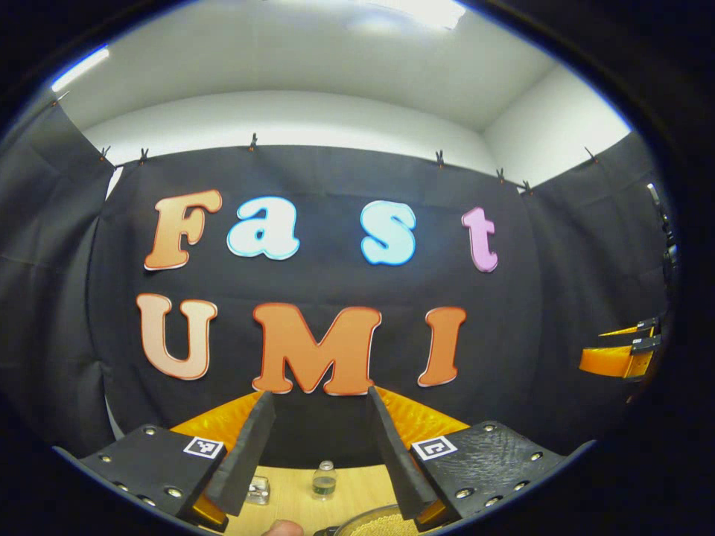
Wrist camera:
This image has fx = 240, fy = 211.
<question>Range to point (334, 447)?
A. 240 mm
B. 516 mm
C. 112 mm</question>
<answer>B. 516 mm</answer>
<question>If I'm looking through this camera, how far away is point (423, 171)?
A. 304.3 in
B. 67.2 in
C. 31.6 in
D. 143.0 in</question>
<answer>C. 31.6 in</answer>
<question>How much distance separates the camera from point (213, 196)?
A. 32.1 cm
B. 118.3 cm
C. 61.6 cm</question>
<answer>C. 61.6 cm</answer>
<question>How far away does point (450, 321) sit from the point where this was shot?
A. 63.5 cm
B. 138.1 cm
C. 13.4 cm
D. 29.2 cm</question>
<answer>A. 63.5 cm</answer>
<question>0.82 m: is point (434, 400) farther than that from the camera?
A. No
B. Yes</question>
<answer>A. No</answer>
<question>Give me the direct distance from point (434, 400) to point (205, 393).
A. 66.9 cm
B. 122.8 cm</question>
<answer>A. 66.9 cm</answer>
